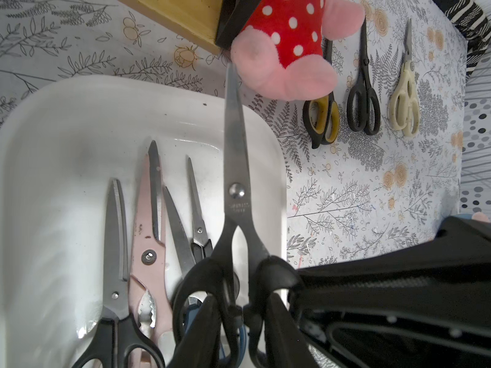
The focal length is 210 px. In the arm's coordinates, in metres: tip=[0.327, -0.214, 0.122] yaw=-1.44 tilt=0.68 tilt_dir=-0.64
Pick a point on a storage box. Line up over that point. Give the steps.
Storage box: pixel (68, 105)
Spot straight below the gripper: (239, 302)
Gap right in the picture ≈ -0.070 m
Gap up in the picture ≈ 0.088 m
Picture right, in the arm's axes = (cos(yaw), sin(yaw)) = (cos(-1.44), sin(-1.44)) = (0.130, -0.991)
Picture up, in the arm's axes = (-sin(yaw), cos(yaw)) = (0.991, 0.130)
Move = gap right * picture right + gap up * picture up = -0.070 * (0.130, -0.991) + 0.088 * (0.991, 0.130) = (0.078, 0.081) m
New position = tip + move = (0.327, -0.214) + (0.078, 0.081) = (0.405, -0.133) m
Length of the move = sqrt(0.078^2 + 0.081^2) = 0.112 m
Lined up to begin with (within 0.02 m)? 0.112 >= 0.02, so no
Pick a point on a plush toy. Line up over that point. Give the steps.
Plush toy: pixel (285, 47)
Spot straight below the gripper: (239, 302)
Gap right in the picture ≈ 0.072 m
Gap up in the picture ≈ 0.158 m
Picture right, in the arm's axes = (cos(yaw), sin(yaw)) = (cos(-1.44), sin(-1.44)) = (0.130, -0.991)
Picture up, in the arm's axes = (-sin(yaw), cos(yaw)) = (0.991, 0.130)
Move = gap right * picture right + gap up * picture up = 0.072 * (0.130, -0.991) + 0.158 * (0.991, 0.130) = (0.166, -0.051) m
New position = tip + move = (0.327, -0.214) + (0.166, -0.051) = (0.493, -0.265) m
Length of the move = sqrt(0.166^2 + (-0.051)^2) = 0.174 m
Lined up to begin with (within 0.02 m)? 0.174 >= 0.02, so no
